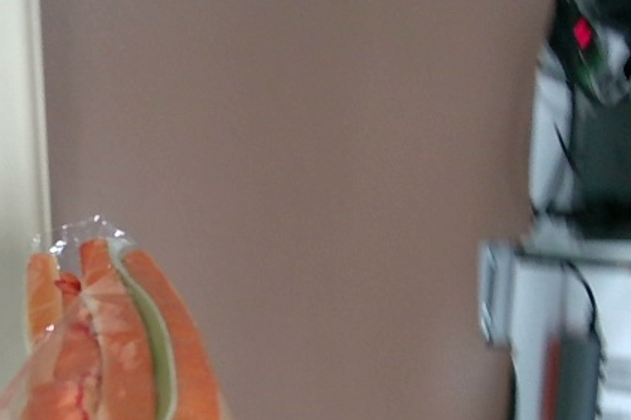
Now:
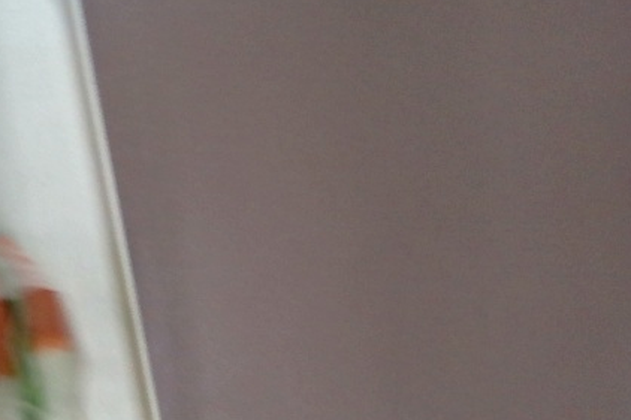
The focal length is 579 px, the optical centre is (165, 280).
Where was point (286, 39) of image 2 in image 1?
[202, 33]
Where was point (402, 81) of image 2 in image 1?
[293, 84]
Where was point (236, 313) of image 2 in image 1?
[130, 245]
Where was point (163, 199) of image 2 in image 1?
[83, 145]
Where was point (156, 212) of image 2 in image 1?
[76, 154]
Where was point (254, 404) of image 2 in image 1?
hidden
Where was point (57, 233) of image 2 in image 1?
out of view
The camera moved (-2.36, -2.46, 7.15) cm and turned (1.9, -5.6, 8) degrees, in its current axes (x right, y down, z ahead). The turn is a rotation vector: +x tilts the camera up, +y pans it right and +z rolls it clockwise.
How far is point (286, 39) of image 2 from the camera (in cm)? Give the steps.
Same point in image 1: (202, 33)
Lens distortion: small
With the camera's turn undone = (202, 33) rotated by (-1.9, 5.6, -8) degrees = (225, 47)
Shift in x = 225 - 286 = -61 px
Pixels from centre = 225 - 165 = 60 px
Depth = (focal length * move right - pixels from centre * move ahead) / shift = (579 * (-2.36) - 60 * 7.15) / (-61) = (-1366.44 - 429) / (-61) = -1795.44 / (-61) = 29.4 cm
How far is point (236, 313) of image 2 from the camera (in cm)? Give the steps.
Same point in image 1: (130, 245)
Lens distortion: small
With the camera's turn undone = (130, 245) rotated by (-1.9, 5.6, -8) degrees = (183, 265)
Shift in x = 183 - 236 = -53 px
Pixels from centre = 183 - 165 = 18 px
Depth = (focal length * move right - pixels from centre * move ahead) / shift = (579 * (-2.36) - 18 * 7.15) / (-53) = (-1366.44 - 128.7) / (-53) = -1495.14 / (-53) = 28.2 cm
